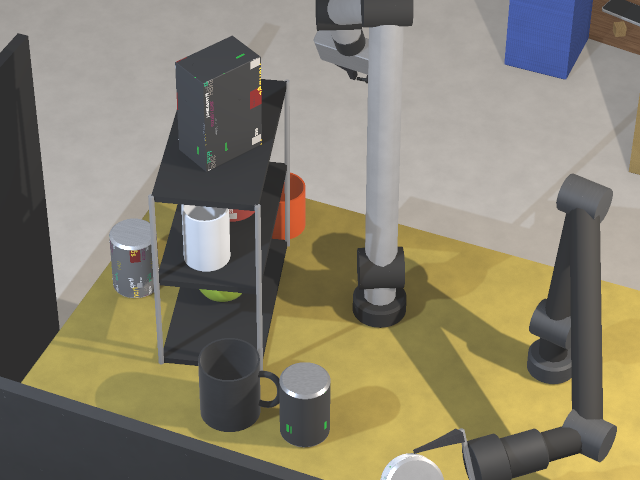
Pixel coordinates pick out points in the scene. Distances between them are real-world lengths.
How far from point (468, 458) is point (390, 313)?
40.6cm

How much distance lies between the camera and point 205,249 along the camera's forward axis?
300.0 centimetres

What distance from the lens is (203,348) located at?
9.848 ft

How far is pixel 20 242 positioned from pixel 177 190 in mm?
805

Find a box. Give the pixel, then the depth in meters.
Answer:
(219,103), 2.886 meters

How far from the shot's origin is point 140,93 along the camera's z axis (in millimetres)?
4746

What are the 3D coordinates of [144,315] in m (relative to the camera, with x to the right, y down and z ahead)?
(-0.275, 0.118, 3.207)

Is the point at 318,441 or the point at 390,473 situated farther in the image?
the point at 318,441

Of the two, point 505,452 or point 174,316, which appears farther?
point 174,316

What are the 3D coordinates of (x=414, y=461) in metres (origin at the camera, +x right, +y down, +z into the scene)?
(0.129, 0.302, 2.791)

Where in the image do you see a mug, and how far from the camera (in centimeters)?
[232,385], 295.7 centimeters

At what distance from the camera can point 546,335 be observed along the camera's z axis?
304.8 centimetres

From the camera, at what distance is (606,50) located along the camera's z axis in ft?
16.029

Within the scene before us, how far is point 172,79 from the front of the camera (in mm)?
4787

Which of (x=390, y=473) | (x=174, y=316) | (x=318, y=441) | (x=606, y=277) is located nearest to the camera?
(x=390, y=473)

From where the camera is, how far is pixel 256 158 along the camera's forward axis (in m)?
2.972

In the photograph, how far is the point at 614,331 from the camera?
318.8 cm

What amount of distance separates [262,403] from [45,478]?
0.365 m

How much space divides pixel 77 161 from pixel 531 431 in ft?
6.434
